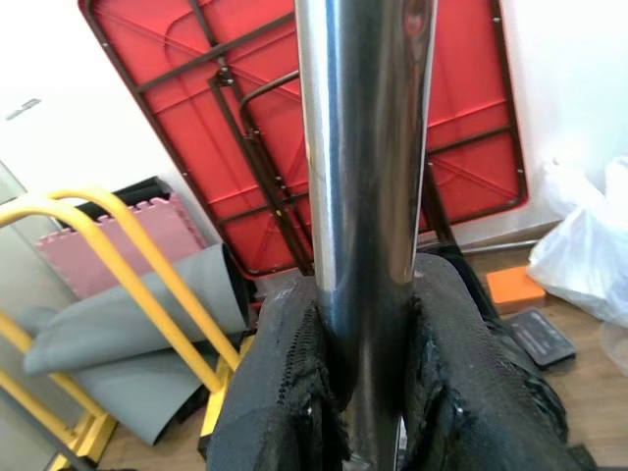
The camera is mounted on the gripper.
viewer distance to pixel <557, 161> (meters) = 1.047
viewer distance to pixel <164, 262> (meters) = 0.994
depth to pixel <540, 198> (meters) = 1.114
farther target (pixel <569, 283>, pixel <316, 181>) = pixel <569, 283>
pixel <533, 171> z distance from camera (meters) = 1.070
